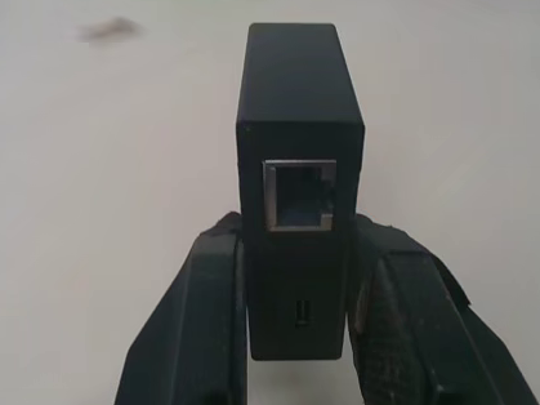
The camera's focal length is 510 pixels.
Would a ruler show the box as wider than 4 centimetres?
no
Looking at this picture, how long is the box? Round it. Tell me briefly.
From one end to the other, the box is roughly 7 centimetres.
